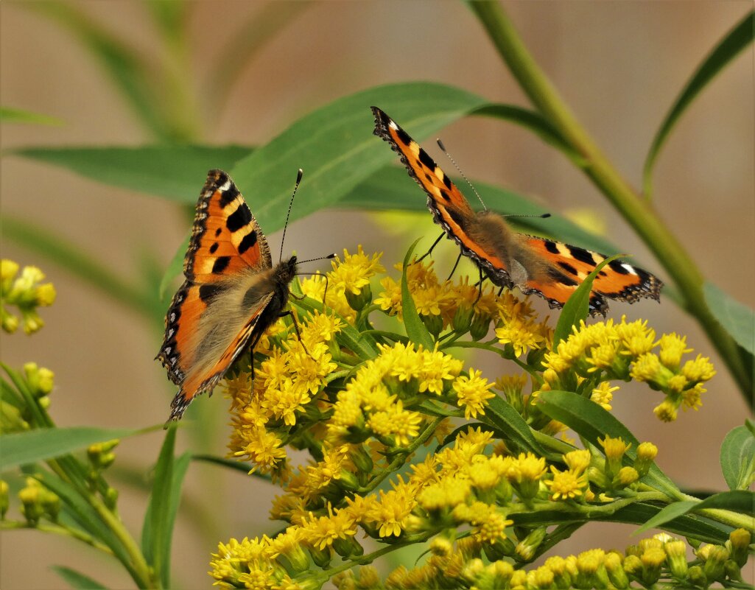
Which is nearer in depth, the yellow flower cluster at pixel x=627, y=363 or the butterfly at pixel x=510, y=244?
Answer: the yellow flower cluster
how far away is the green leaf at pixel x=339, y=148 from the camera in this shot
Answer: about 19 cm
